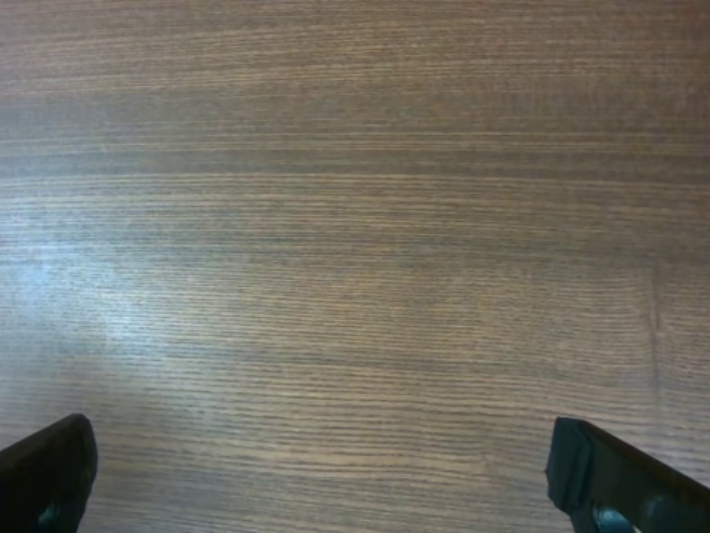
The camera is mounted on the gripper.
Please report the distance between the lens and point (644,449). A rough figure will do.
Answer: About 22 centimeters
Let me know the depth of point (343,225). A rough figure will do.
Answer: About 25 centimeters
What's the z-distance of point (138,345) from the camera? A rough figure will do.
Answer: About 24 centimeters
